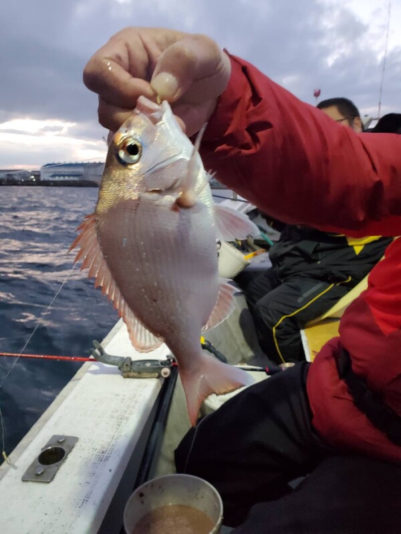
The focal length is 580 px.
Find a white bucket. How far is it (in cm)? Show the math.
Position in the image: (230, 261)
Edges: (224, 241), (234, 278)
Apparent size = √((234 - 224)² + (278 - 241)²) = 38 px
Real size ≈ 14.5 cm
Distance from the camera = focal length × real size / apparent size = 580 × 14.5 / 38 = 221.3 cm
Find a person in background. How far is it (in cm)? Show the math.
Position in the image: (308, 270)
Edges: (272, 360), (358, 111)
Apparent size = √((358 - 272)² + (360 - 111)²) = 263 px
Real size ≈ 83.3 cm
Distance from the camera = focal length × real size / apparent size = 580 × 83.3 / 263 = 183.7 cm
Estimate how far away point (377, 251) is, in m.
1.780
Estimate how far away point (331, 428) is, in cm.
93.7
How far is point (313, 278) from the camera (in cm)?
183.4
